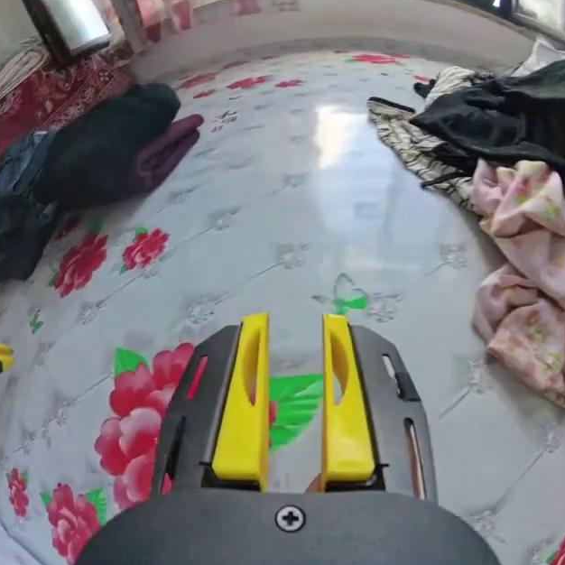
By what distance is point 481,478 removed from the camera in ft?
0.42

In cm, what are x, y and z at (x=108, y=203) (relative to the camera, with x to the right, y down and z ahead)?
(-33.6, -16.6, 42.1)

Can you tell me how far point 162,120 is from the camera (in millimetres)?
384

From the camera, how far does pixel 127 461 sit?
6.99 inches

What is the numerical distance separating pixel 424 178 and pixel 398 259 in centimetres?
16.3

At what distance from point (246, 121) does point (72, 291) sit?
18.69 inches

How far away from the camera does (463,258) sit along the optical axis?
0.794ft

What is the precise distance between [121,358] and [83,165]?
0.995 ft

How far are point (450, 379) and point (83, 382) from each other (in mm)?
394

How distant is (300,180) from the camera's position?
34.7cm

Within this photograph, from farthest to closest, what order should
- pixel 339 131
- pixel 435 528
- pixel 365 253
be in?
pixel 339 131
pixel 365 253
pixel 435 528

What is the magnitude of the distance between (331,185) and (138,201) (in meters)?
0.33

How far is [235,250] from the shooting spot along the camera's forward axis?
0.964ft

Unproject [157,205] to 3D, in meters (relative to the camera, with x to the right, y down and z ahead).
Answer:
(-0.203, -0.132, 0.383)

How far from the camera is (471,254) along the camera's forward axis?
0.24 m

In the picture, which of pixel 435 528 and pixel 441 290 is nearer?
pixel 435 528

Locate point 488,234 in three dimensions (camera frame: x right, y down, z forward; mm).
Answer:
(237, -65, 236)

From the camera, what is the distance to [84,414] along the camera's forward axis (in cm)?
21.0

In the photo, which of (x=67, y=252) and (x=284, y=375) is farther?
(x=67, y=252)

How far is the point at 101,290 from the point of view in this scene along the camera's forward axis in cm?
30.7

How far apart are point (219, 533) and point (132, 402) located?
238 millimetres

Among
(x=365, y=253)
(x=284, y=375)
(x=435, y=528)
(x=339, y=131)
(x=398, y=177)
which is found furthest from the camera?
(x=339, y=131)

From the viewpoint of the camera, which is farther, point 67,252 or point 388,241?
point 67,252
